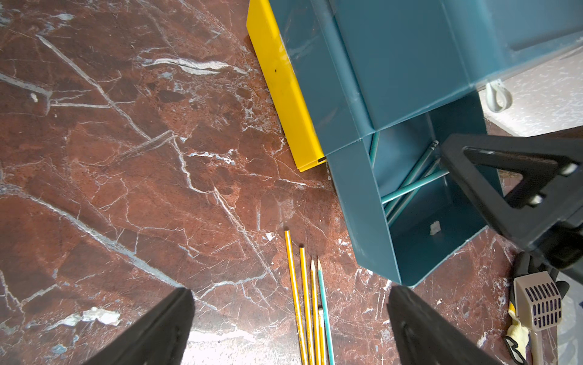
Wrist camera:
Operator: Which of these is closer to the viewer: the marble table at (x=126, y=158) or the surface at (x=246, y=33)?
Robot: marble table at (x=126, y=158)
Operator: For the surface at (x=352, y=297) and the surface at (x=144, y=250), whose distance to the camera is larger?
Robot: surface at (x=352, y=297)
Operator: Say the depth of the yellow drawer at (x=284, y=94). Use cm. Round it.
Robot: 24
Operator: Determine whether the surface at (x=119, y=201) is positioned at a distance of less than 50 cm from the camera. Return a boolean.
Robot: True
